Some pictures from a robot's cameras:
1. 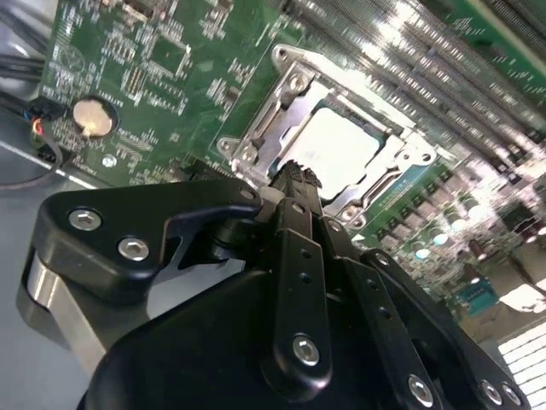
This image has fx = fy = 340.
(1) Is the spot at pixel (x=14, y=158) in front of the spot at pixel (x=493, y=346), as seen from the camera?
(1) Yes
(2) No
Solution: 1
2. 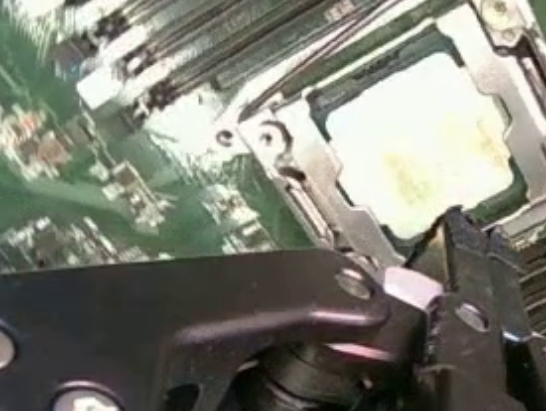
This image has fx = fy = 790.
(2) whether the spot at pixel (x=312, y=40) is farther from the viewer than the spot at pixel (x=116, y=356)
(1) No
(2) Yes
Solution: 2
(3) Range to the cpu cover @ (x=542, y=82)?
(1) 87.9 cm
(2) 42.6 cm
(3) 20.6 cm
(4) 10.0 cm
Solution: 3
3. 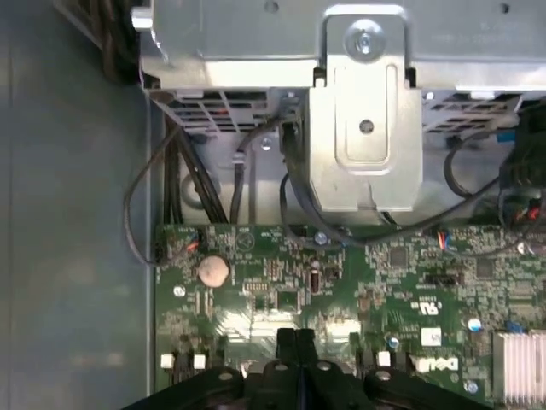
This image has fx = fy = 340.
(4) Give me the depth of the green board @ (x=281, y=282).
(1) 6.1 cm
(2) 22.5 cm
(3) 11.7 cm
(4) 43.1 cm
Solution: 2
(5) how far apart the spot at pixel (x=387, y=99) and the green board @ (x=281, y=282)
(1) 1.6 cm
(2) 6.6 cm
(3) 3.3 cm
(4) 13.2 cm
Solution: 4
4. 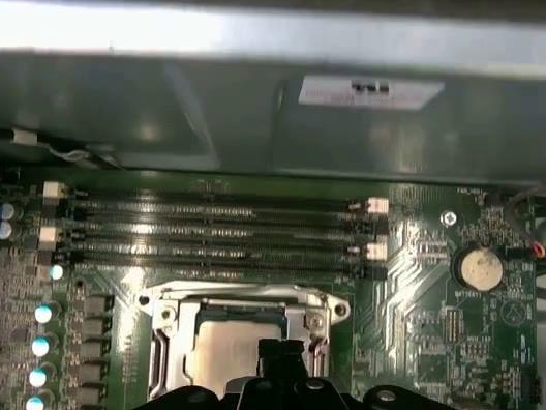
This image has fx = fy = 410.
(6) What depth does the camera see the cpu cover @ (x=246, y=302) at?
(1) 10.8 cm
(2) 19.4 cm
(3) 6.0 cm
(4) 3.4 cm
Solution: 2
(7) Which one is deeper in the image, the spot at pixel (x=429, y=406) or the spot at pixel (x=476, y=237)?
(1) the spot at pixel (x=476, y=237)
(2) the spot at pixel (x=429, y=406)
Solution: 1
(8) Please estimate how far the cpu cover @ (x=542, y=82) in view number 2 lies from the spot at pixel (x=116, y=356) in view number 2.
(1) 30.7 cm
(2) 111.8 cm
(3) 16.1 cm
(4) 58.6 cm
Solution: 3
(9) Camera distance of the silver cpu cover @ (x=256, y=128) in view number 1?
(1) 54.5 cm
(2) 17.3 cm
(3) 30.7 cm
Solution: 2
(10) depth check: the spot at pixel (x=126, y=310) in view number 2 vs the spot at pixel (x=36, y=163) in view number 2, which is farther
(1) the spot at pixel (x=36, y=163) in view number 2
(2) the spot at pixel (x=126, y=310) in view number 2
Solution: 1
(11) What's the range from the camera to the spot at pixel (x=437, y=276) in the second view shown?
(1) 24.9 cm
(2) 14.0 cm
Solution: 2
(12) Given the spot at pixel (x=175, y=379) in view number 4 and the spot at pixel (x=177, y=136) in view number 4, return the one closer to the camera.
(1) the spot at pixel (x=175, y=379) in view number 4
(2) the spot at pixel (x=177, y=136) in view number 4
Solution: 2
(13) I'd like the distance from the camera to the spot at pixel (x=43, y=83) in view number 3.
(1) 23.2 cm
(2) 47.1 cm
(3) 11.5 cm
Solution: 3
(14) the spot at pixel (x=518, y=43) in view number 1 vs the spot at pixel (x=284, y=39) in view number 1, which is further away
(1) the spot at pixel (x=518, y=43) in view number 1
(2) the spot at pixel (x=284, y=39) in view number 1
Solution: 2
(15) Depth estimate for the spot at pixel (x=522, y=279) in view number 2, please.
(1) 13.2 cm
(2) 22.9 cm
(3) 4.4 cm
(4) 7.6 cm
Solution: 2
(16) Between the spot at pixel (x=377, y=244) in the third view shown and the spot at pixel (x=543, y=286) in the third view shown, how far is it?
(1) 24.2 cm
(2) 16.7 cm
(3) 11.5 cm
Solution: 3
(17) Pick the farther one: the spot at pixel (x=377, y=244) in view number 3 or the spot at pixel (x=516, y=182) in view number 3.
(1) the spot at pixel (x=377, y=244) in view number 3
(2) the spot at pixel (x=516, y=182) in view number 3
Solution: 1
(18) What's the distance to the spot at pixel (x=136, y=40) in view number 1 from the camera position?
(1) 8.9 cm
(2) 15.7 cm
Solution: 2
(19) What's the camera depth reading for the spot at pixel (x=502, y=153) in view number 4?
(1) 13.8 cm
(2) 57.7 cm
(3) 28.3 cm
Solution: 1
